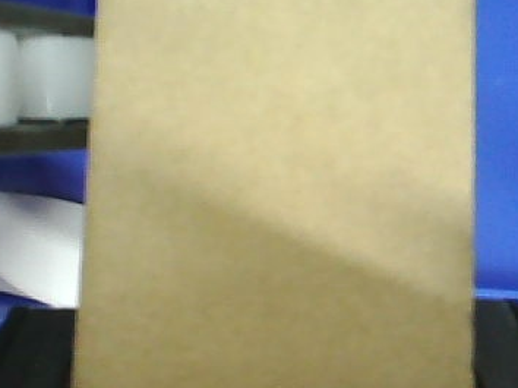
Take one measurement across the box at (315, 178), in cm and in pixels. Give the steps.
True size: about 4.5 cm
Edge pixels: (90, 177), (473, 179)
Apparent size = sqrt((473 - 90)^2 + (179 - 177)^2) = 383 px
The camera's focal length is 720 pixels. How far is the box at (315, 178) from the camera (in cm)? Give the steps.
Distance = focal length * true size / apparent size = 720 * 4.5 / 383 = 8.5 cm
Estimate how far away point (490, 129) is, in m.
0.27
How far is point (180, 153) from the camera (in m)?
0.09
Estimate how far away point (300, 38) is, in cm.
8.4
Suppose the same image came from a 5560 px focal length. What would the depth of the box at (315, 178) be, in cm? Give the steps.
Distance = focal length * true size / apparent size = 5560 * 4.5 / 383 = 65.3 cm
